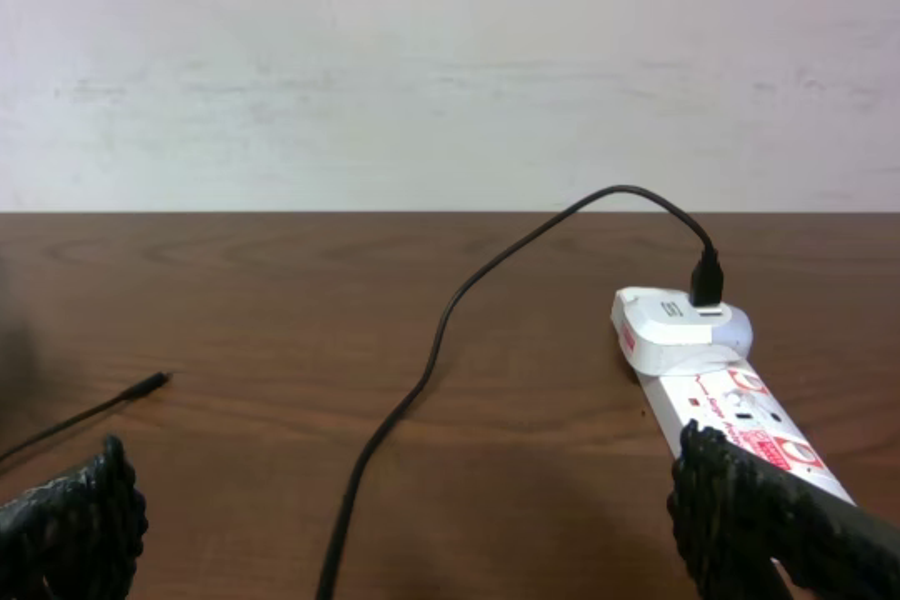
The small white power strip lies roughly 27.4 centimetres from the fingertips.
